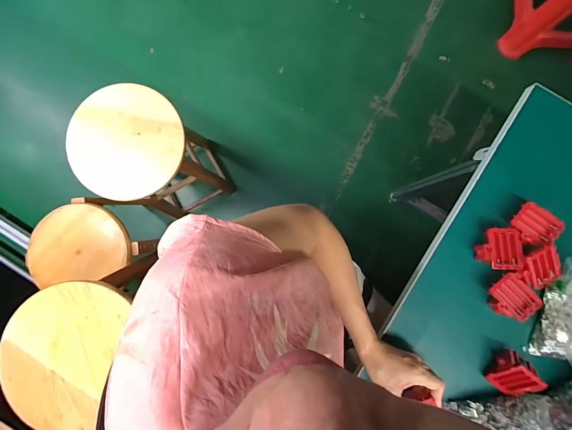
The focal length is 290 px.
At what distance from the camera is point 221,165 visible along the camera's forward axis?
124.9 centimetres

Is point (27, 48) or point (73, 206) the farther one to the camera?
point (27, 48)

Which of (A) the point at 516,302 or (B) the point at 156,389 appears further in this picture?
(A) the point at 516,302

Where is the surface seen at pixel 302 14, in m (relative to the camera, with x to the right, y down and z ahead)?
(0.073, -0.858, 1.242)

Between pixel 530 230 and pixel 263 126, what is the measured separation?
103.8 centimetres

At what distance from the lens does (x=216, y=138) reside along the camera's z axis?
1.311 meters

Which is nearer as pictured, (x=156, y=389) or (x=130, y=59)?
(x=156, y=389)

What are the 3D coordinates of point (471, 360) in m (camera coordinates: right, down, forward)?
(0.327, 0.257, 0.512)

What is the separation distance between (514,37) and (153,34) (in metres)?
1.509

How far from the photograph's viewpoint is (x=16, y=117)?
1.449 meters

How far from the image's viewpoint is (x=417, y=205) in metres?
1.102

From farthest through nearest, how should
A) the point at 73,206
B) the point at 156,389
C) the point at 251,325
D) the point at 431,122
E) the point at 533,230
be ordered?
the point at 431,122 → the point at 73,206 → the point at 533,230 → the point at 251,325 → the point at 156,389

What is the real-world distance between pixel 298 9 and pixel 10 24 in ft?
4.151

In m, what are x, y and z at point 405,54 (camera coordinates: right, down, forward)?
(0.501, -0.671, 1.215)

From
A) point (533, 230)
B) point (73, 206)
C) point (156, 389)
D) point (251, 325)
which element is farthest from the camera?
point (73, 206)

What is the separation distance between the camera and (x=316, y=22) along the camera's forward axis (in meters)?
1.229

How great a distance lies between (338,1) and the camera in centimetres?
124.3

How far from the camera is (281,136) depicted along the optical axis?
1.259 metres

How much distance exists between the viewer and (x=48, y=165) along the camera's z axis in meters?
1.580

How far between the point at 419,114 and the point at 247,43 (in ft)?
2.628

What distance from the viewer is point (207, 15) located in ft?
4.207

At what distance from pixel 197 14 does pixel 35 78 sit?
83.1 centimetres

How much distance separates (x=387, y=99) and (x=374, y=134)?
160mm
